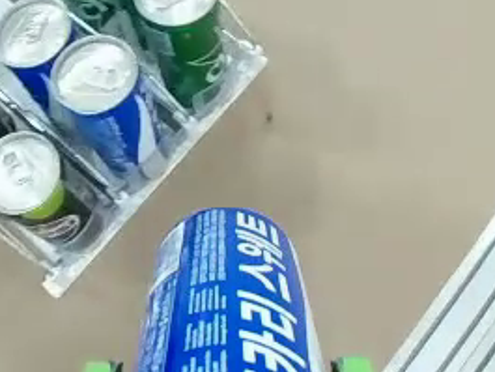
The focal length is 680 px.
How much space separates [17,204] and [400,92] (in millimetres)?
308

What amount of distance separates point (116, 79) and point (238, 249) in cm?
23.7

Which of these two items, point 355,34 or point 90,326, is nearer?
point 90,326

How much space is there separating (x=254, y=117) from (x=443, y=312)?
0.258 metres

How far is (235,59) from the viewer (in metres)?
0.535

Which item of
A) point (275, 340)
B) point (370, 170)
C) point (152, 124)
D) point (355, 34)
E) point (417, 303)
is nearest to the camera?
point (275, 340)

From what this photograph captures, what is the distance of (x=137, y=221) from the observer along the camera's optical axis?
50.6 cm

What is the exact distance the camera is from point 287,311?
152mm

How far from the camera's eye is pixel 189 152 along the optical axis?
0.520m

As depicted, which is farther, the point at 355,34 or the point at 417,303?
the point at 355,34

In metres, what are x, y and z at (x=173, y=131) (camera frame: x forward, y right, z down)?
(0.515, -0.057, -0.042)

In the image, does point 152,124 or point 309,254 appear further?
point 309,254

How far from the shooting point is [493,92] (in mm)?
523

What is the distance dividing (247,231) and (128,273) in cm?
32.5

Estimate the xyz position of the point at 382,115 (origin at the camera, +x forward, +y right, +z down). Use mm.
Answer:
(522, 106, -56)

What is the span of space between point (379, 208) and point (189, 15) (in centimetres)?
20.8

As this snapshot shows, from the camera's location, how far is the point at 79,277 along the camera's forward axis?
495 mm

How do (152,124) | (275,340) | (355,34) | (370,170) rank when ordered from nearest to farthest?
(275,340)
(152,124)
(370,170)
(355,34)

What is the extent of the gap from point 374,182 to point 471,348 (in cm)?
20.8

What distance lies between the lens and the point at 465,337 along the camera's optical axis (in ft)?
1.950

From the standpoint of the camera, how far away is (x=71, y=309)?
1.603ft

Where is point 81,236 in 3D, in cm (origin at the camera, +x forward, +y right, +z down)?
(45.8, -11.6, 3.5)

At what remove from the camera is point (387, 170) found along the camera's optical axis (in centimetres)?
50.8
